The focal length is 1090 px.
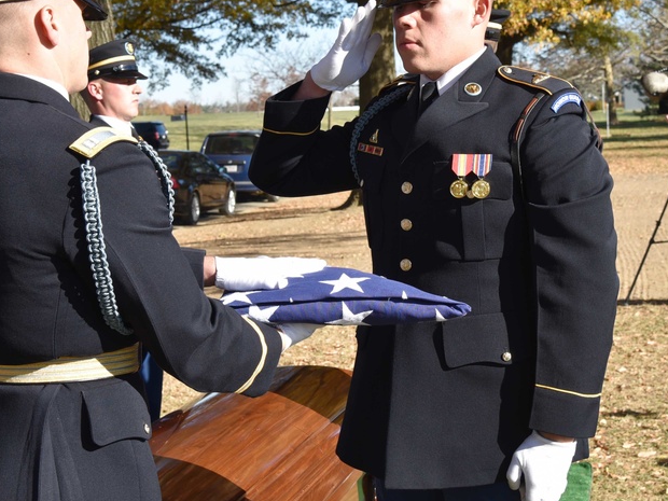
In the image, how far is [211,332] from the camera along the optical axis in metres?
1.96

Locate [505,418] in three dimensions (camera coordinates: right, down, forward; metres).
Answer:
(0.40, 0.39, 2.54)

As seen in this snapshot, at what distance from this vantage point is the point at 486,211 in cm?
252

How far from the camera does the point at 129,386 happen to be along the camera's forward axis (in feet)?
6.66

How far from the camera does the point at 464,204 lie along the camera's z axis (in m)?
2.54

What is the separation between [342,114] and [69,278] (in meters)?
57.8

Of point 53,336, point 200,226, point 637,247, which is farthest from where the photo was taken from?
point 200,226

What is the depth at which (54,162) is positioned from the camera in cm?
186

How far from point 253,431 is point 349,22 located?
1319mm

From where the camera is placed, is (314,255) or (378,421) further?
(314,255)

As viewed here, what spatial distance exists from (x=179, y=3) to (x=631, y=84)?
3880cm

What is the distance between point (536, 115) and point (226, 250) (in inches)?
472

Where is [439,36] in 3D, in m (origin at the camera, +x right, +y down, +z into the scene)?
(0.25, -0.50, 2.59)

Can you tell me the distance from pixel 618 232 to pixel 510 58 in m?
9.57

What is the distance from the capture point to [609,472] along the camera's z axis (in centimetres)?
530

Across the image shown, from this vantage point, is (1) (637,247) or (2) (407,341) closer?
(2) (407,341)

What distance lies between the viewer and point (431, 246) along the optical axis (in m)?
2.60

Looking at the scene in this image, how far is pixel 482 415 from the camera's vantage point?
2541 mm

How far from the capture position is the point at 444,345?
2.55m

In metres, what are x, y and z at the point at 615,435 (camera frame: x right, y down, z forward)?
(1.48, 0.98, 5.83)

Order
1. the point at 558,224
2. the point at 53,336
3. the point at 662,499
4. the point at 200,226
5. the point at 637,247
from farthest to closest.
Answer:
the point at 200,226
the point at 637,247
the point at 662,499
the point at 558,224
the point at 53,336

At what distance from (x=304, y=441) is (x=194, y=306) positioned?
1.60 meters

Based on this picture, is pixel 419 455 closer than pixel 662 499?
Yes
